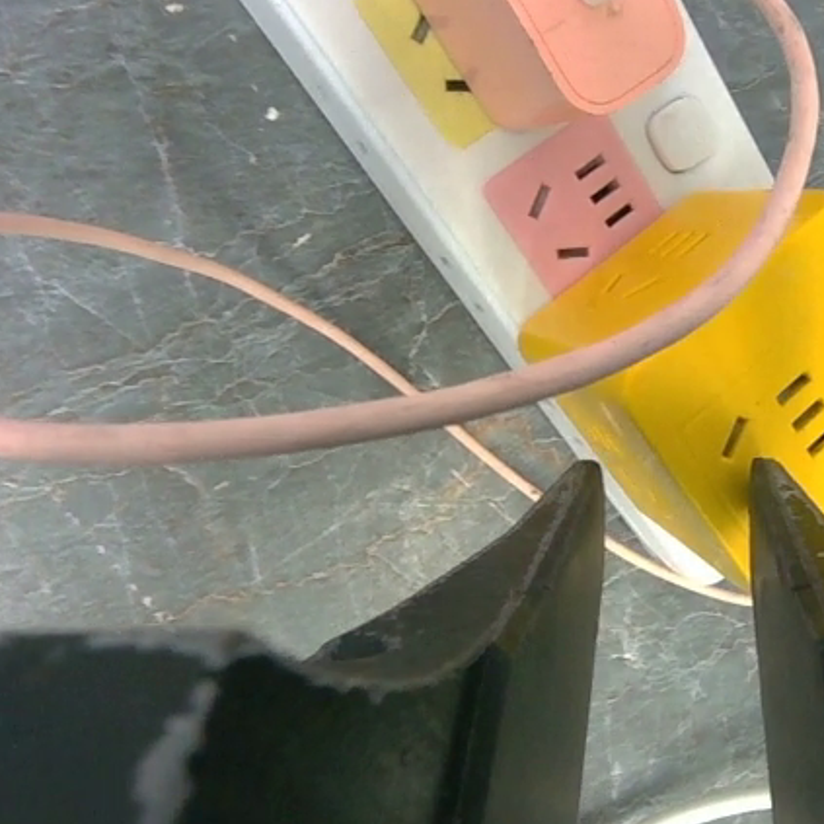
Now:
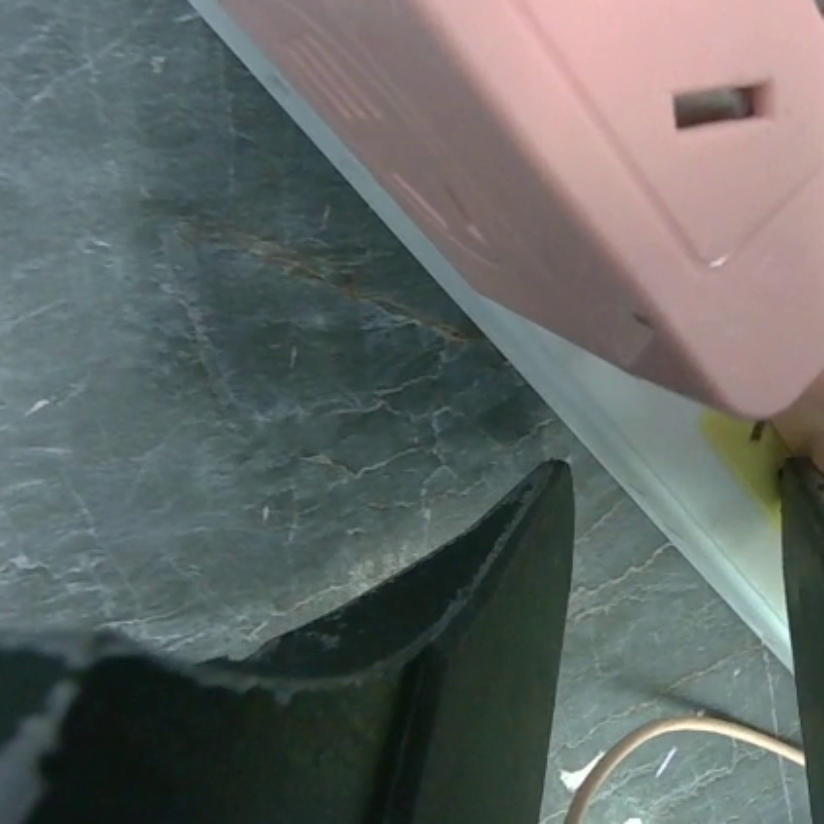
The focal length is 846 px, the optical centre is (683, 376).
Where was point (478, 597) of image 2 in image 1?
on the gripper
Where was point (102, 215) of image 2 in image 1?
out of view
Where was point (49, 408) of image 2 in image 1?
out of view
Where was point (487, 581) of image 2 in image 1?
on the gripper
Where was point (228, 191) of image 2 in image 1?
out of view
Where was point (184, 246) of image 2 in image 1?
out of view
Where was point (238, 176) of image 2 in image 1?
out of view
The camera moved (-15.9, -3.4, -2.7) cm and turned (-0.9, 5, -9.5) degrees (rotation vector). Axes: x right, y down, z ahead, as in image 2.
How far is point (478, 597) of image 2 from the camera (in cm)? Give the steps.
In image 1: it moves with the camera, so can't triangulate
Depth by eye ≈ 8.9 cm
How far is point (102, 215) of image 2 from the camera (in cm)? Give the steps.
In image 1: out of view, so can't triangulate
Depth by eye ≈ 11.2 cm
